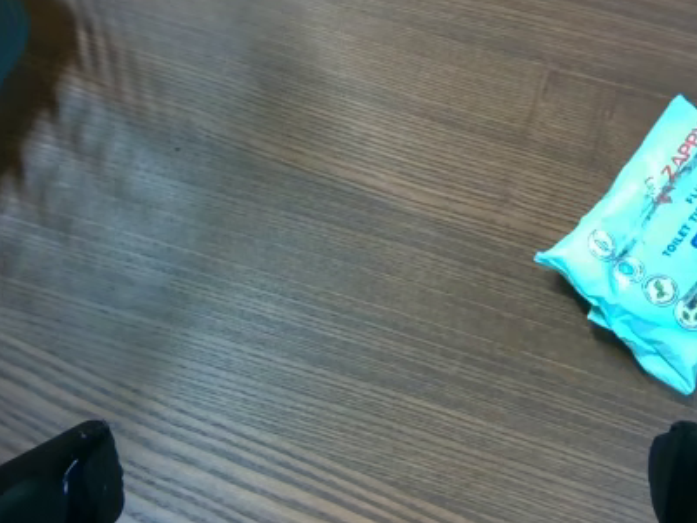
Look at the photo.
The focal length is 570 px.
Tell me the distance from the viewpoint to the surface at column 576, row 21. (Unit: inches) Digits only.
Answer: 11.9
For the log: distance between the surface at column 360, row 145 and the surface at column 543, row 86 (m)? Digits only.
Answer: 0.103
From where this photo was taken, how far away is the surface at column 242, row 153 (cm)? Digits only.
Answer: 29.0
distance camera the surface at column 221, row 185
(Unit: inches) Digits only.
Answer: 11.2
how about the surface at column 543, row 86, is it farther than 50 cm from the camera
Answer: no
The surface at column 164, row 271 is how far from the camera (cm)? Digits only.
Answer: 27.4
